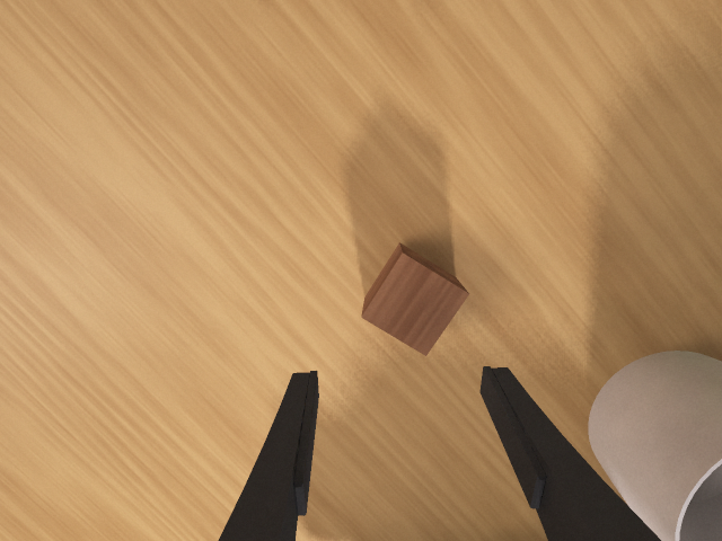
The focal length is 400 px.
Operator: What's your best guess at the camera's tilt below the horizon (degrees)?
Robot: 78
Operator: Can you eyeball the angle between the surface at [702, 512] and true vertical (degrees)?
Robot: 4
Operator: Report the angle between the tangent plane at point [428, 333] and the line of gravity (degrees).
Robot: 90
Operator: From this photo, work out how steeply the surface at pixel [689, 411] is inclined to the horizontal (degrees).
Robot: 89
